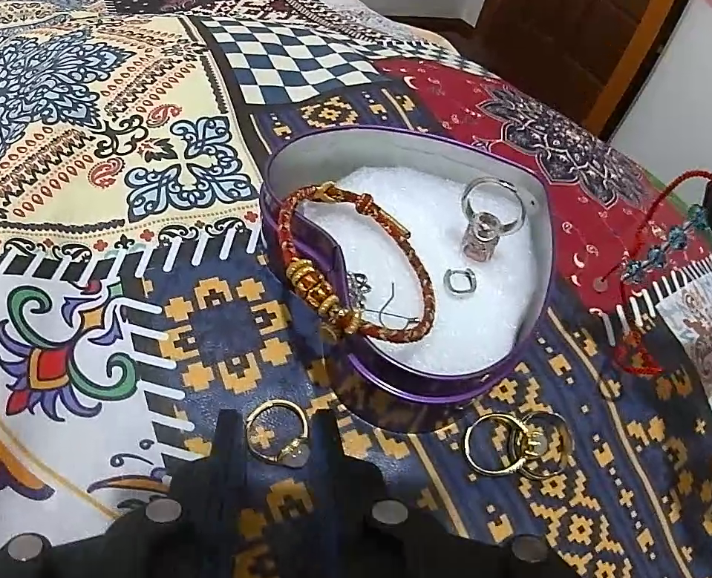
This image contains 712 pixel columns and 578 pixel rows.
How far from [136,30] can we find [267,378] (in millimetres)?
224

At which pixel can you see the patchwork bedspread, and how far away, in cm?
[18,217], 12.8 cm

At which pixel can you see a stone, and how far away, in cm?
(491, 217), 14.9 cm

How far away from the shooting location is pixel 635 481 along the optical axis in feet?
0.421

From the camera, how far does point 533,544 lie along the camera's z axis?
0.227 ft

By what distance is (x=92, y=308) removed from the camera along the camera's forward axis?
0.417 ft

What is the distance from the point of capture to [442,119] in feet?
0.733

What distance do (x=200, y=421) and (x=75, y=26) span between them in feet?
0.840

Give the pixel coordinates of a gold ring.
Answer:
(279, 432)

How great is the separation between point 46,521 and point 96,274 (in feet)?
0.272

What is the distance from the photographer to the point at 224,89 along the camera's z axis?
0.201 meters

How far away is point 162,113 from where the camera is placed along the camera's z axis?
18.2cm

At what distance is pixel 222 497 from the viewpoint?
81 millimetres

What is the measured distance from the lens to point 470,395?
0.114 metres

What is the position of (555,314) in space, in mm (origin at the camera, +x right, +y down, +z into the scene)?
(78, 9, 164)

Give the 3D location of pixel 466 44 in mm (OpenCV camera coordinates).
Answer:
(547, -1115, 1851)

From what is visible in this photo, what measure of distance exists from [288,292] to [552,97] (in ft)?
6.224

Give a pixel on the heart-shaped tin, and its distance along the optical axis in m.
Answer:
[427,384], 0.107 m

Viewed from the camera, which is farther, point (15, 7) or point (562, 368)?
point (15, 7)

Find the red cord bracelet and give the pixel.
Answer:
[650, 225]

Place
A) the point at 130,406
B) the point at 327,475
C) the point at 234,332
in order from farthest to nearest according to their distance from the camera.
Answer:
the point at 234,332 → the point at 130,406 → the point at 327,475

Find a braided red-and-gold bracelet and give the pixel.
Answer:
(356, 270)

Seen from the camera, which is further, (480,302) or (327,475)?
(480,302)
